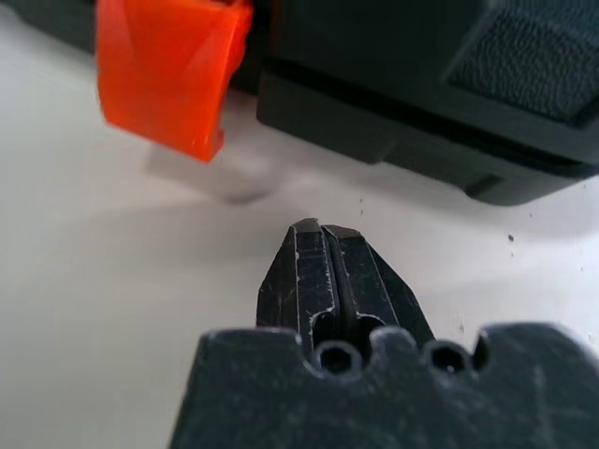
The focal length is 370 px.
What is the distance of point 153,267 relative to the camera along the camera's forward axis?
0.321 ft

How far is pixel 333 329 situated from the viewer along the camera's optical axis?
0.207ft

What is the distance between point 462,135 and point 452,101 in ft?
0.04

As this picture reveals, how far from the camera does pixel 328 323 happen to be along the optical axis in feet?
0.20

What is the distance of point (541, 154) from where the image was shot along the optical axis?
0.308 feet

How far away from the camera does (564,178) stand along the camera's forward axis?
9.7cm

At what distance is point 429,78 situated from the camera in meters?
0.08

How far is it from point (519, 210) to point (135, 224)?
12.4 centimetres

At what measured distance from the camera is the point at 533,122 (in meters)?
0.09

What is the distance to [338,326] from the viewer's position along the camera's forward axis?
64 mm

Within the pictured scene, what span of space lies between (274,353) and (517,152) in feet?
0.28

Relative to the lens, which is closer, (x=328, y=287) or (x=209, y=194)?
(x=328, y=287)

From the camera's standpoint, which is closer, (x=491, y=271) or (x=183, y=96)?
(x=183, y=96)

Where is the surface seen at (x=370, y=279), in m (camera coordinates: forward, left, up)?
(0.069, -0.014, -0.011)

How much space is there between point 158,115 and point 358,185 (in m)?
0.06

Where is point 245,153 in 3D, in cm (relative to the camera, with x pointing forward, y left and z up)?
(11.4, 1.5, 2.1)

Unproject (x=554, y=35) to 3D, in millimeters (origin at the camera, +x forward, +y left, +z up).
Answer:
(73, -51, 37)

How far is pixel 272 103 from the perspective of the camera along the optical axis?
0.323 ft

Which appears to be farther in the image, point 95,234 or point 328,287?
point 95,234

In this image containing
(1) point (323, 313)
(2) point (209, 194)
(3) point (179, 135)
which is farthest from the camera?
(2) point (209, 194)

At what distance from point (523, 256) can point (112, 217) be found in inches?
4.99

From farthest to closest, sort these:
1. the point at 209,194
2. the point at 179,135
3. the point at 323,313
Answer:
1. the point at 209,194
2. the point at 179,135
3. the point at 323,313

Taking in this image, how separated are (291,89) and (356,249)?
0.04 meters
